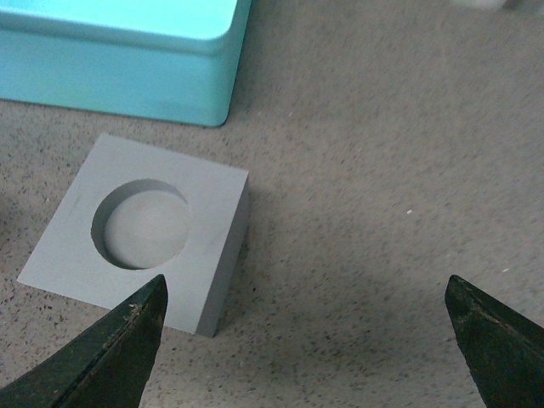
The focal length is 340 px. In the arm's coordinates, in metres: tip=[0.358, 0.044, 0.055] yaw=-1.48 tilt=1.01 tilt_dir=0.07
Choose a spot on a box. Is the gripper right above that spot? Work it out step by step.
Box: at (155, 59)
Where the gripper would land: (274, 341)
Gap right in the picture ≈ -0.083 m
Gap up in the picture ≈ 0.161 m
Picture right, in the arm's axes = (cos(yaw), sin(yaw)) = (cos(-1.48), sin(-1.48)) = (0.091, -0.996)
Picture up, in the arm's axes = (-sin(yaw), cos(yaw)) = (0.996, 0.091)
Move = gap right × picture right + gap up × picture up = -0.083 × (0.091, -0.996) + 0.161 × (0.996, 0.091) = (0.153, 0.097) m
Goal = tip + move = (0.358, 0.044) + (0.153, 0.097) = (0.511, 0.141) m
Length of the move = √(0.153² + 0.097²) = 0.181 m
Lined up (within 0.02 m)? 0.181 ≥ 0.02, so no
